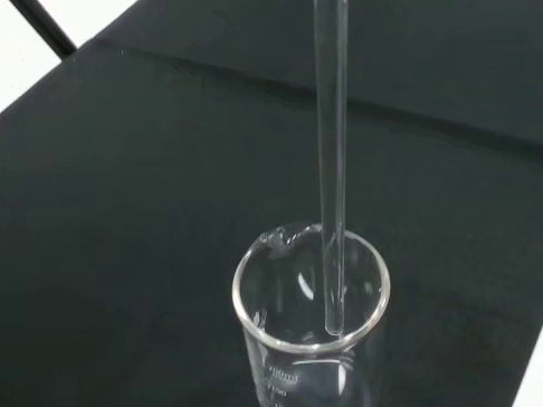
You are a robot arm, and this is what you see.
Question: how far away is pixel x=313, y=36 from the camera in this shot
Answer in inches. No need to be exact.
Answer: Depth: 24 in.

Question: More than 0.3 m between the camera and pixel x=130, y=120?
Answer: yes

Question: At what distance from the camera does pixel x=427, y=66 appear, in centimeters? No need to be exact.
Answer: That's 56 cm.

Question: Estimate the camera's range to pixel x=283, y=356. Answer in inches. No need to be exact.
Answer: 11 in or so.

